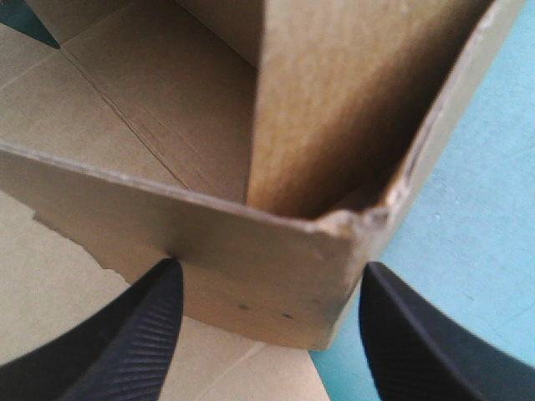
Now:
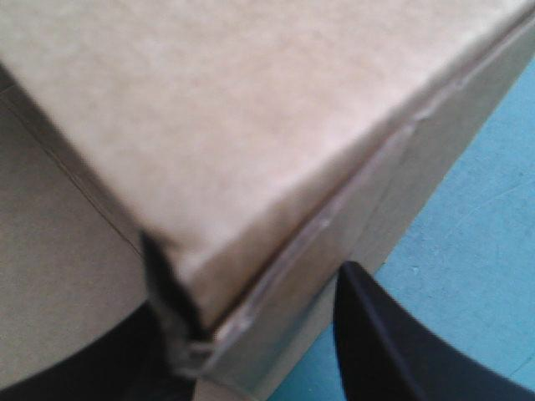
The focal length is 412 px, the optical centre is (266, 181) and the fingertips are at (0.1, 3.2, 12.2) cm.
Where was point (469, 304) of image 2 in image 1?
[486, 249]
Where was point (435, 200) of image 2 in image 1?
[458, 156]
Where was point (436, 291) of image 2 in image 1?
[456, 237]
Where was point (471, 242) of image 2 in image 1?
[491, 195]
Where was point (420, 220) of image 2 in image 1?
[442, 173]
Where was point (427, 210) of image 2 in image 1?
[450, 165]
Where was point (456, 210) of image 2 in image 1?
[477, 165]
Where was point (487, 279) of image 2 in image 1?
[504, 228]
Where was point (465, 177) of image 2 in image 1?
[486, 136]
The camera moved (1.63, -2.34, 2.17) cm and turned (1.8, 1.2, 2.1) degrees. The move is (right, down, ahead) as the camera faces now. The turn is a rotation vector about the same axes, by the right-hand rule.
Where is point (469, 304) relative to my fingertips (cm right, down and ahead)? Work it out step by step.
Same point in image 1: (486, 249)
Lens distortion: small
With the camera's turn undone = (486, 249) rotated by (-1.8, -1.2, -2.1) degrees = (479, 254)
Parallax in y = 254 - 304 = -50 px
Pixels from centre = 254 - 181 = 73 px
Depth = (focal length · move down - pixels from centre · move ahead) / parallax = (412 · (-2.34) - 73 · 2.17) / (-50) = (-964.08 - 158.41) / (-50) = -1122.49 / (-50) = 22.4 cm
Right of the camera ≈ 10.9 cm
Down from the camera ≈ 6.6 cm
From the fingertips = (right, down, depth) - fingertips = (10.9, 6.6, 22.4) - (0.1, 3.2, 12.2) = (10.8, 3.4, 10.2) cm
Would the fingertips close on that exact spot? no
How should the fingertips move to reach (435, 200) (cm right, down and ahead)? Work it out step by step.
Same point in image 1: (458, 156)
Lens distortion: small
With the camera's turn undone = (458, 156) rotated by (-1.8, -1.2, -2.1) degrees = (446, 162)
Parallax in y = 162 - 200 = -38 px
Pixels from centre = 162 - 181 = -19 px
Depth = (focal length · move down - pixels from centre · move ahead) / parallax = (412 · (-2.34) - (-19) · 2.17) / (-38) = (-964.08 - (-41.23)) / (-38) = -922.85 / (-38) = 24.3 cm
Right of the camera = (x - centre x) · depth / focal length = (435 - 266) · 24.3 / 412 = 10.0 cm
Down from the camera = (y - centre y) · depth / focal length = (200 - 181) · 24.3 / 412 = 1.1 cm
From the fingertips = (right, down, depth) - fingertips = (10.0, 1.1, 24.3) - (0.1, 3.2, 12.2) = (9.9, -2.1, 12.1) cm
Would the fingertips close on that exact spot? no
